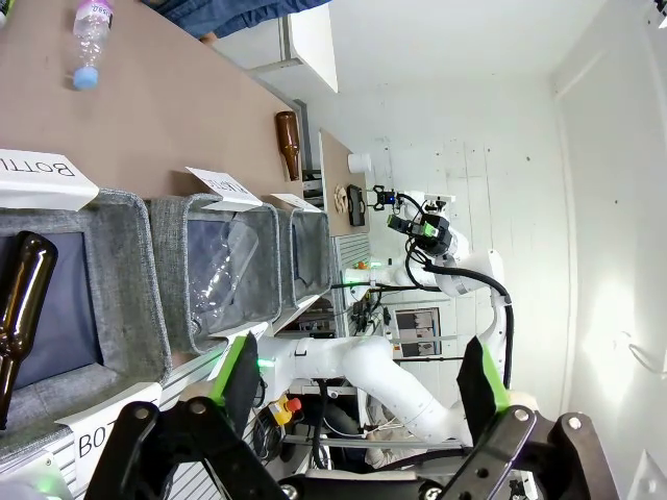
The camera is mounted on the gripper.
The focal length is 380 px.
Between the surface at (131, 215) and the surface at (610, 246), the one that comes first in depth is the surface at (131, 215).
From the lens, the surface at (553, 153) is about 296 centimeters away.
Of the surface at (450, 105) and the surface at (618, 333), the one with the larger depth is the surface at (450, 105).
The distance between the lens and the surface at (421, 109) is 334 centimeters.
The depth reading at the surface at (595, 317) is 252 centimeters.
